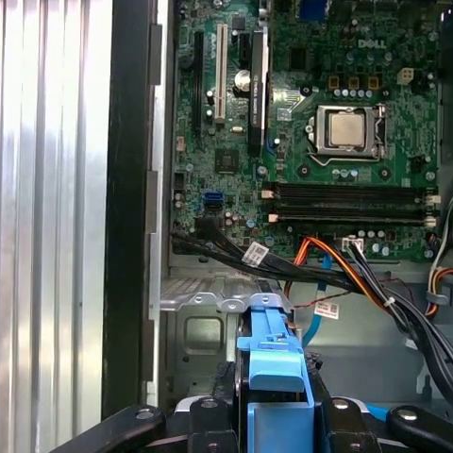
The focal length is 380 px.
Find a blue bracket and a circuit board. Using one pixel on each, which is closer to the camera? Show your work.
Blue bracket: at (280, 427), depth ~ 12.0 cm
Circuit board: at (345, 57), depth ~ 34.4 cm
Depths: 12.0 < 34.4
Answer: blue bracket
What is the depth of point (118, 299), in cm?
18.3
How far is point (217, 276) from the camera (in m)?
0.329
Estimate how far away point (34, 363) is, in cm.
35.6
